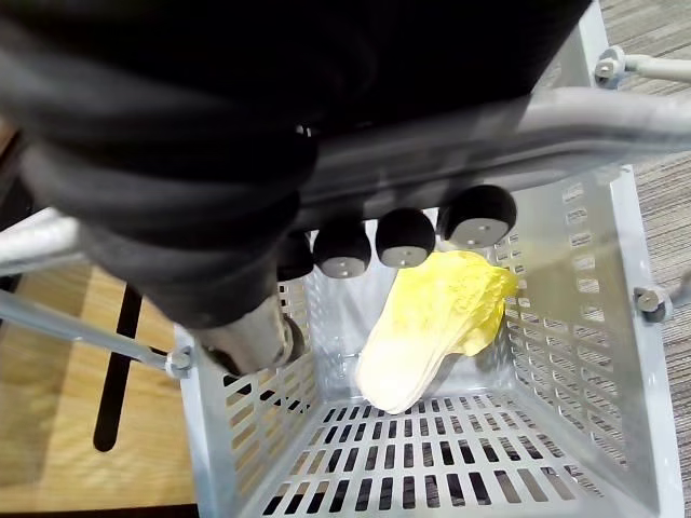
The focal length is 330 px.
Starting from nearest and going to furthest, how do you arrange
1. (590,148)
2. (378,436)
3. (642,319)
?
(590,148) < (642,319) < (378,436)

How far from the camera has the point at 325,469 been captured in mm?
269

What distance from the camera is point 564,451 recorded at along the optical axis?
236 millimetres

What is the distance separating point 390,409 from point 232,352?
0.283 m

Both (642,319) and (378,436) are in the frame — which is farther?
(378,436)

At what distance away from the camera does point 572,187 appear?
0.660 feet

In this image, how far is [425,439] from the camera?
0.285 metres

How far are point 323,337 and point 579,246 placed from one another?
0.893 feet

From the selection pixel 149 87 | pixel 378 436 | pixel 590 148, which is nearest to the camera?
pixel 149 87

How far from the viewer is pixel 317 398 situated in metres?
0.379

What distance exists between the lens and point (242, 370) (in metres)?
0.097

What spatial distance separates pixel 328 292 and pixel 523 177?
32.6 cm

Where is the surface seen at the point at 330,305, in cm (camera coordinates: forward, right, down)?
(39.8, -0.7, 4.2)

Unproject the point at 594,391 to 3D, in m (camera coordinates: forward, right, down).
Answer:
(0.213, 0.168, 0.078)

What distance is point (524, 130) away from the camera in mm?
67

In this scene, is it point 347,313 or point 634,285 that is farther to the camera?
point 347,313

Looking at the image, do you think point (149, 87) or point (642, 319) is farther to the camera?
point (642, 319)

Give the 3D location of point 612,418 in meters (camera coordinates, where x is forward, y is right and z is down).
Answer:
(0.196, 0.167, 0.089)

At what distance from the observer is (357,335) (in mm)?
390

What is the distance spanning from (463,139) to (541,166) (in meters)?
0.025

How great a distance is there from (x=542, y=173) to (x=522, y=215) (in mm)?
227

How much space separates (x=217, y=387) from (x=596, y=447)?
0.846ft

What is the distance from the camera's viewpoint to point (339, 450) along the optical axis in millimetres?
292
